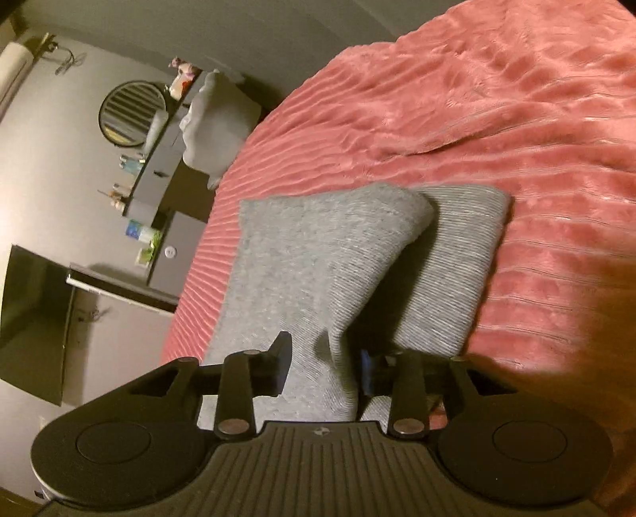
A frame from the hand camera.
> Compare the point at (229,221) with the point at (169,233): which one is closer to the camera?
the point at (229,221)
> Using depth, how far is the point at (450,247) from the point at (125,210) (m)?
1.58 m
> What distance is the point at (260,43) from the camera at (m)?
1.01 m
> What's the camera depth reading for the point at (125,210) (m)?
1.25 m
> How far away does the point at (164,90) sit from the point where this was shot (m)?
1.45 m
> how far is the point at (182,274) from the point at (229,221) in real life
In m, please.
1.14 m
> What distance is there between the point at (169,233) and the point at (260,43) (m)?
1.00 m
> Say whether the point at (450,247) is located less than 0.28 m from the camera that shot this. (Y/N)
Y
